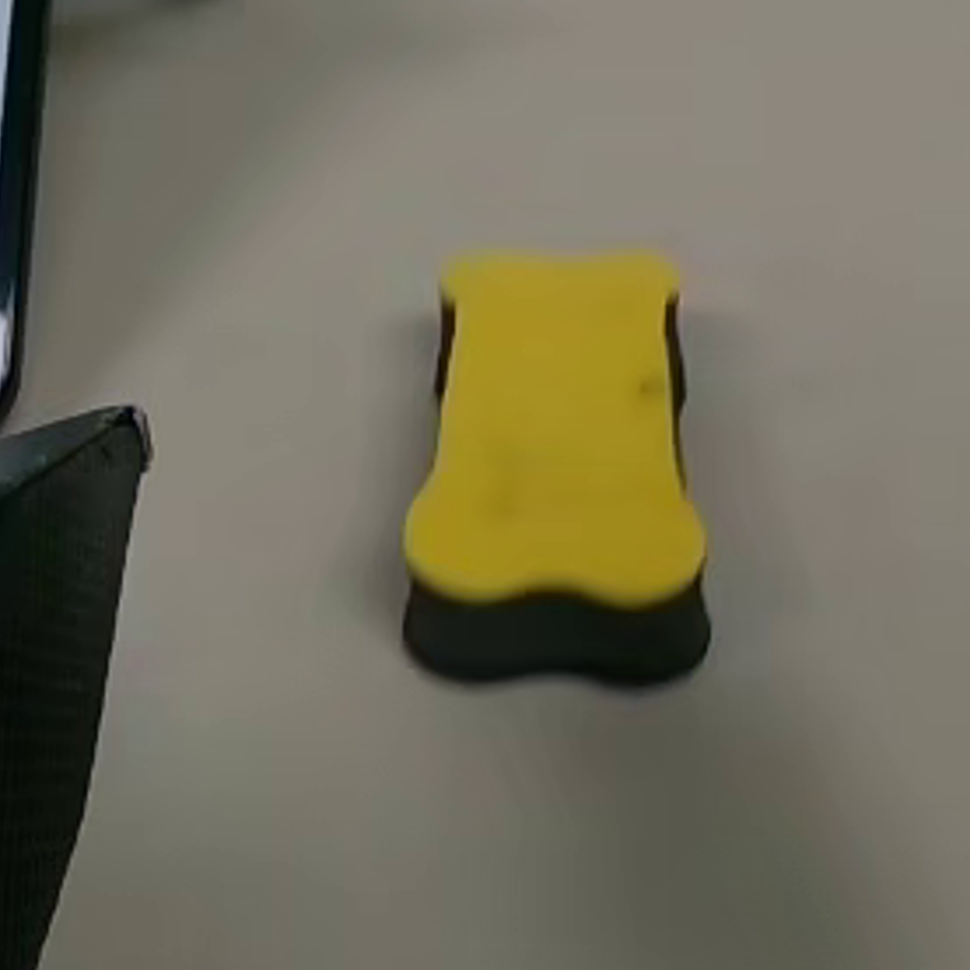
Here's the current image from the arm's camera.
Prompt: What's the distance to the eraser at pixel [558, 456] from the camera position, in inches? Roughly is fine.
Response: The eraser at pixel [558, 456] sits about 8 in away.

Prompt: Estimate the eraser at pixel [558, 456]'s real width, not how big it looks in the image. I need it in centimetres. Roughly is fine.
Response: Approximately 4 cm.

